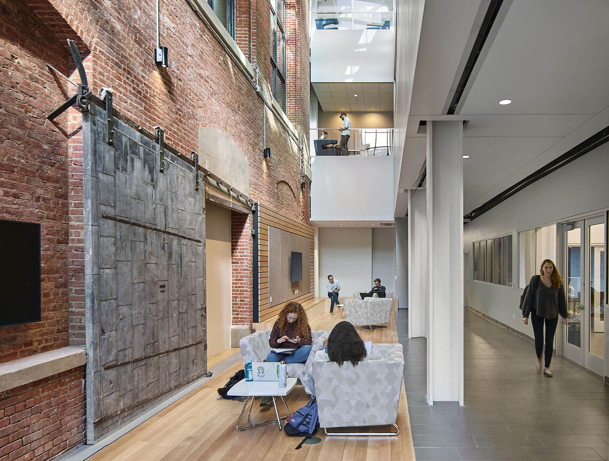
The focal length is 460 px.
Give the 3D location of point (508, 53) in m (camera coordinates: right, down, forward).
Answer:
(1.50, -1.31, 3.37)

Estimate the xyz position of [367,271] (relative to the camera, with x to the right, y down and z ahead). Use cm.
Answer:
(278, 182, 2025)

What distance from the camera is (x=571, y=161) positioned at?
702 centimetres

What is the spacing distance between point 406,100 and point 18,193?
3862mm

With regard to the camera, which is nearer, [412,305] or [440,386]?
[440,386]

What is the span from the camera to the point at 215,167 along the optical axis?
7246mm

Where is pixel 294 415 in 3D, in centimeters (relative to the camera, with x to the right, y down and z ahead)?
(-10, 174, 431)

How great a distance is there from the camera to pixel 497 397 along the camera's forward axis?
17.8 ft

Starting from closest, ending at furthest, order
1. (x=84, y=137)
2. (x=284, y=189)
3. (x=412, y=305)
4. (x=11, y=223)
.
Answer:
(x=11, y=223) → (x=84, y=137) → (x=412, y=305) → (x=284, y=189)

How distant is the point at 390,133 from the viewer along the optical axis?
55.1ft

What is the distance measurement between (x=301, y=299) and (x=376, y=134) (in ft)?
22.1

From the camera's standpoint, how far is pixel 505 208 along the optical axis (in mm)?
11320

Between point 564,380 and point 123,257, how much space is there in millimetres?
5818

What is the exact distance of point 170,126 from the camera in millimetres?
5770

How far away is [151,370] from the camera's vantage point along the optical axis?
4.93 meters

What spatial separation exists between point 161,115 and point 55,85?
68.0 inches

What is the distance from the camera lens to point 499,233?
12.0m

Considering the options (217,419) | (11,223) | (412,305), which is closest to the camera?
(11,223)

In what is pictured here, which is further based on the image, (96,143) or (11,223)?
(96,143)

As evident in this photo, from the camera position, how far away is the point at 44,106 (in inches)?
146

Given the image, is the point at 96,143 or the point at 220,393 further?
the point at 220,393

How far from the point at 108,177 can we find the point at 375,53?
51.8ft

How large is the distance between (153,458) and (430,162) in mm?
4059
